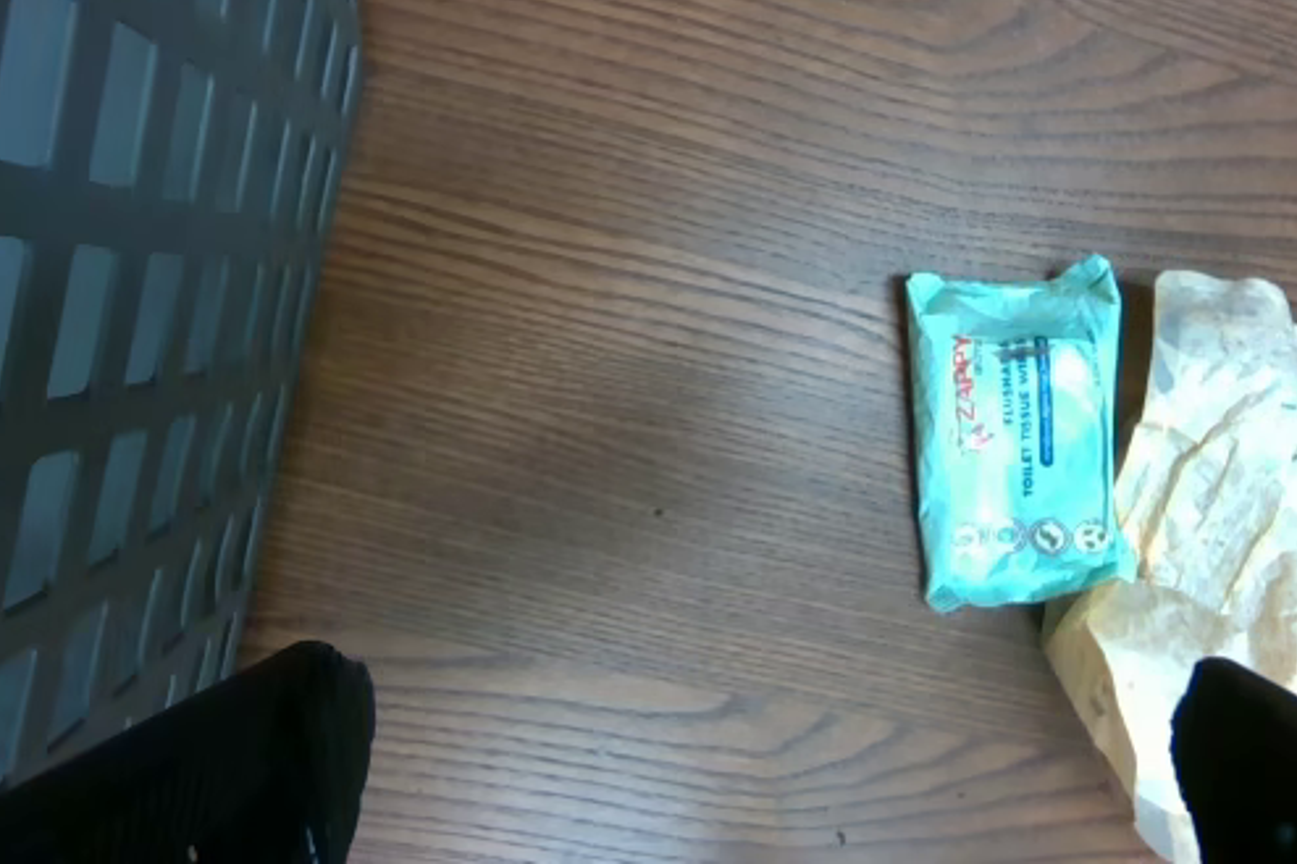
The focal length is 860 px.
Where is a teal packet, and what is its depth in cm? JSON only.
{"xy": [1014, 340], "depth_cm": 30.6}
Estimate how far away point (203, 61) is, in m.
0.176
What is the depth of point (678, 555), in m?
0.325
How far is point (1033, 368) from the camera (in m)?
0.303
